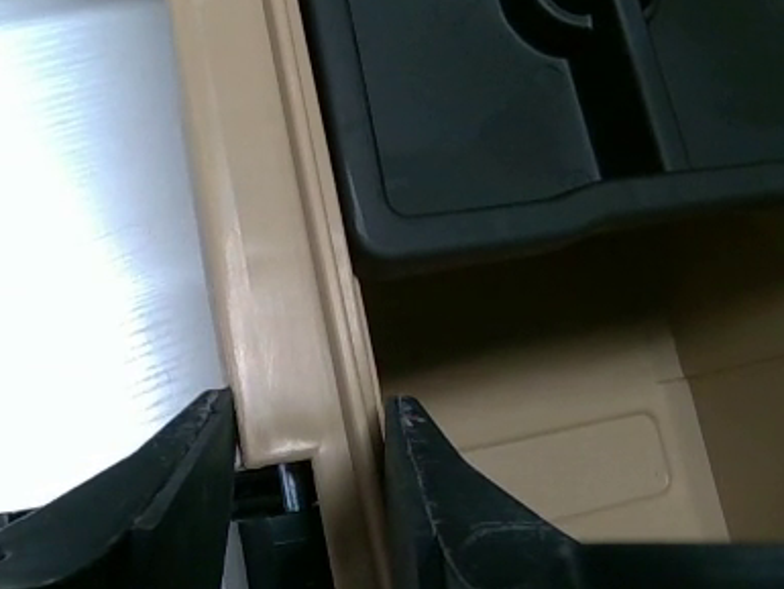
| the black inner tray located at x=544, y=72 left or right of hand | Right |
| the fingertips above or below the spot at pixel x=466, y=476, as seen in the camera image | Above |
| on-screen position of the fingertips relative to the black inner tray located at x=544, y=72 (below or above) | Below |
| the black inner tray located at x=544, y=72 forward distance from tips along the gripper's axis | 3.5 in |
